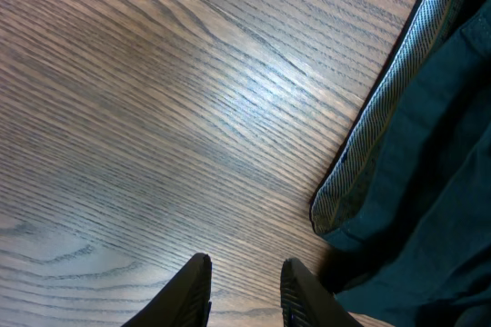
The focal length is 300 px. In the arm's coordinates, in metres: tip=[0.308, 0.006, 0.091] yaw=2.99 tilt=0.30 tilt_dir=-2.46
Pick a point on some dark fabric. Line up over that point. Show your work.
Dark fabric: at (454, 121)
Spot straight below the gripper: (215, 180)
Gap right in the image ≈ 0.161 m
Gap up in the image ≈ 0.039 m
Image right, in the arm's axes = (cos(yaw), sin(yaw)) = (cos(2.99), sin(2.99)) = (-0.989, 0.151)
Image up, in the arm's axes = (-sin(yaw), cos(yaw)) = (-0.151, -0.989)
Move = gap right * image right + gap up * image up = 0.161 * (-0.989, 0.151) + 0.039 * (-0.151, -0.989) = (-0.165, -0.014) m
Goal = tip + move = (0.308, 0.006) + (-0.165, -0.014) = (0.143, -0.008) m
Length of the move = sqrt((-0.165)^2 + (-0.014)^2) = 0.166 m
Lined up to begin with (within 0.02 m)? 0.166 >= 0.02, so no
